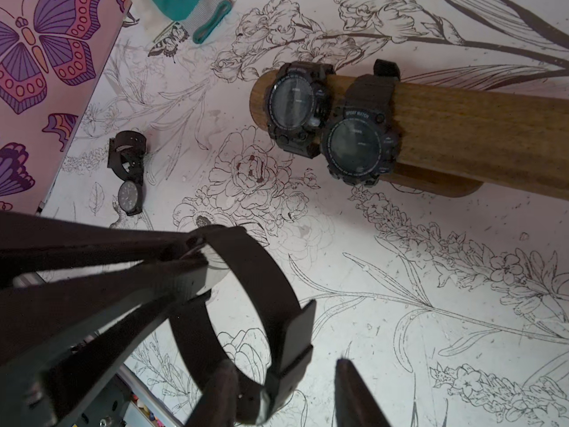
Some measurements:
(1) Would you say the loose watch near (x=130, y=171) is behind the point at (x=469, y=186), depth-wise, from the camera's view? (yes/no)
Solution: yes
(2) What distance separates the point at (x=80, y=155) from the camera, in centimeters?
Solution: 48.7cm
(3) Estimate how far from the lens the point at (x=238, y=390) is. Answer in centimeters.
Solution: 10.9cm
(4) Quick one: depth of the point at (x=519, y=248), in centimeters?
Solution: 23.1cm
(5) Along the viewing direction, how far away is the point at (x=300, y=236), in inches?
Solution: 12.1in
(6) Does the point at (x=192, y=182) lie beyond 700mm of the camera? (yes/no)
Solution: no
